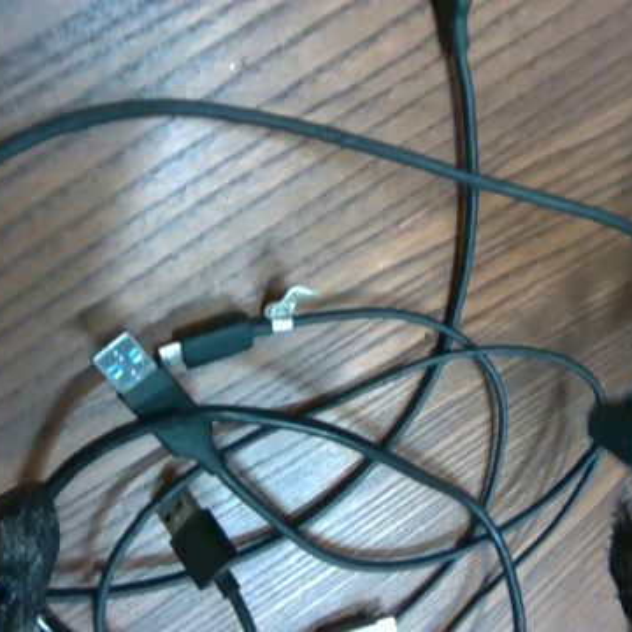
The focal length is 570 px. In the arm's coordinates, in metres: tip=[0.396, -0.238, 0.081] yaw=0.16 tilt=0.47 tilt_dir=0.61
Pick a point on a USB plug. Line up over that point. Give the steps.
USB plug: pixel (132, 367)
Going straight down, the gripper lands at: (218, 359)
Gap right in the picture: about -0.026 m
Gap up in the picture: about 0.005 m
Picture right, in the arm's axes = (cos(yaw), sin(yaw)) = (cos(0.16), sin(0.16)) = (0.987, 0.159)
Picture up, in the arm's axes = (-sin(yaw), cos(yaw)) = (-0.159, 0.987)
Move = gap right * picture right + gap up * picture up = -0.026 * (0.987, 0.159) + 0.005 * (-0.159, 0.987) = (-0.026, 0.001) m
New position = tip + move = (0.396, -0.238) + (-0.026, 0.001) = (0.370, -0.237) m
Length of the move = sqrt((-0.026)^2 + 0.001^2) = 0.026 m
Lined up before moving (within 0.02 m)? 0.026 >= 0.02, so no
